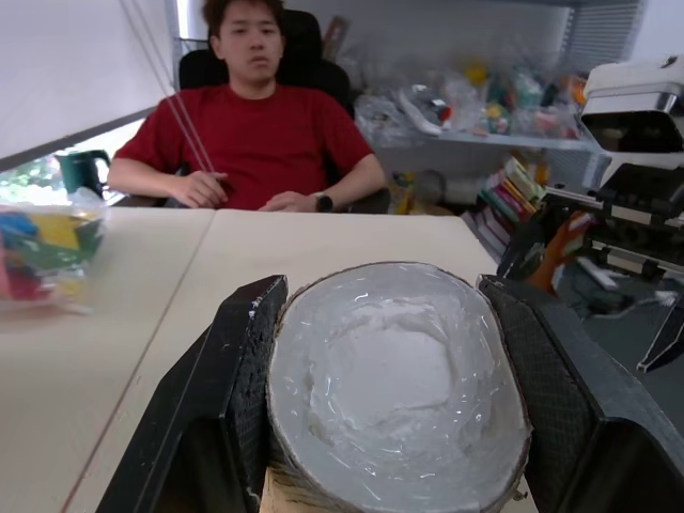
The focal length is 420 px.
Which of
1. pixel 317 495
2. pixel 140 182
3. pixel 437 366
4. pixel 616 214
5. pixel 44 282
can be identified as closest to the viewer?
pixel 317 495

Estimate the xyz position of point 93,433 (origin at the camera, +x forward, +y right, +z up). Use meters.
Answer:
(0.295, -0.176, -0.124)

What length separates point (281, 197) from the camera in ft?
3.027

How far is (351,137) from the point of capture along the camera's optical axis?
1050 mm

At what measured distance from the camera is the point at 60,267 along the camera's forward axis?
436mm

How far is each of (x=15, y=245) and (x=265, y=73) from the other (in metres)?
0.714

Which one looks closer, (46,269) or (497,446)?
(497,446)

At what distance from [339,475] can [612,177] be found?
0.231 m

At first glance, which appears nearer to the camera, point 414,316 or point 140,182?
point 414,316

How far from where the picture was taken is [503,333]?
8.8 centimetres

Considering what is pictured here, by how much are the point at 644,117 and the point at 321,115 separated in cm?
90.7

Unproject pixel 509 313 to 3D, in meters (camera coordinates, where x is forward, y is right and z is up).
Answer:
(0.087, 0.035, -0.011)

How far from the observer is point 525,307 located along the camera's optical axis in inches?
3.14

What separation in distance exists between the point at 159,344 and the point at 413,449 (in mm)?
360

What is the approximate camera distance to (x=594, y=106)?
211mm

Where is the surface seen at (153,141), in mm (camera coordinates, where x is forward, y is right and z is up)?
(1045, -470, 291)

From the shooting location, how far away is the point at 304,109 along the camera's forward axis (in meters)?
1.027

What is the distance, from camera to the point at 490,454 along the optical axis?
6.8cm

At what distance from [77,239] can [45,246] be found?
0.044m

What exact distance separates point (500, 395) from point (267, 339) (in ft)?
0.149

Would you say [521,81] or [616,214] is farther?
[521,81]

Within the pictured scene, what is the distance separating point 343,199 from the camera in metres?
0.987

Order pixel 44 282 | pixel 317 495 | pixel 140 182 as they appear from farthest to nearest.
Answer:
pixel 140 182 > pixel 44 282 > pixel 317 495
